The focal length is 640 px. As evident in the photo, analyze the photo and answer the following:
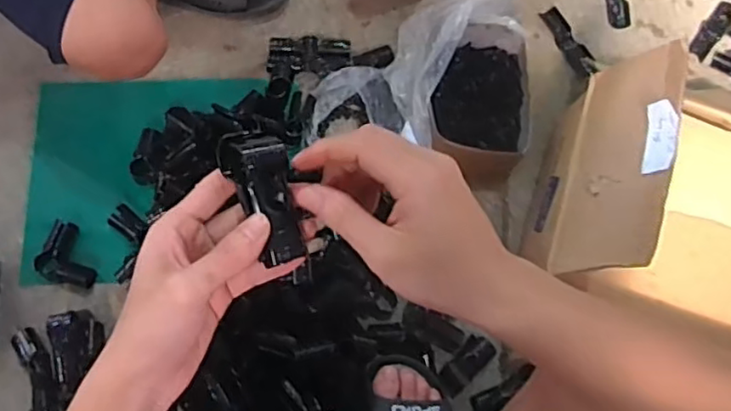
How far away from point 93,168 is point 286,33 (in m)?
0.385

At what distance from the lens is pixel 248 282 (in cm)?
42.4

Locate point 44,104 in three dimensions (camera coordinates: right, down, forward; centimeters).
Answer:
(-48.8, -15.2, 90.8)

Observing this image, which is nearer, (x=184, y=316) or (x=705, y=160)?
(x=184, y=316)

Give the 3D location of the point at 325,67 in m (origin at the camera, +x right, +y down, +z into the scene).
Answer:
(-0.065, -0.216, 0.989)

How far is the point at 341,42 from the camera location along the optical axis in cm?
100.0

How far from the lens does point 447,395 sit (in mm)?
872

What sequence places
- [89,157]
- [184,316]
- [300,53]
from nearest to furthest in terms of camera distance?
[184,316], [89,157], [300,53]

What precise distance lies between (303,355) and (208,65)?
46.8 centimetres

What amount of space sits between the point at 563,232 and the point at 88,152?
65.7 centimetres

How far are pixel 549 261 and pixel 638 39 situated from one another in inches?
19.00

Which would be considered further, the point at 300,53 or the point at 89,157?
the point at 300,53

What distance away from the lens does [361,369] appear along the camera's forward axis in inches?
31.91

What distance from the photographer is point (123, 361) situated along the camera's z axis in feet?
1.155

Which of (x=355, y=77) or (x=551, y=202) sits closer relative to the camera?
(x=551, y=202)

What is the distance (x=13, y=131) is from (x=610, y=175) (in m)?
0.820

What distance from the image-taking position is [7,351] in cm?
82.4

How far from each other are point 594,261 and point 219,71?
58.7cm

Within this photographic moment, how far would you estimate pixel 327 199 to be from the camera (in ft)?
1.263

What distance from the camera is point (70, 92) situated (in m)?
0.917

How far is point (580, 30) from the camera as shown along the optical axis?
3.589 feet

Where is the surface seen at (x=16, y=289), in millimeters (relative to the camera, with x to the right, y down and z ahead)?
(-478, 117, 831)

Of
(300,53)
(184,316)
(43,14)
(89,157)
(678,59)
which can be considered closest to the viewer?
(184,316)
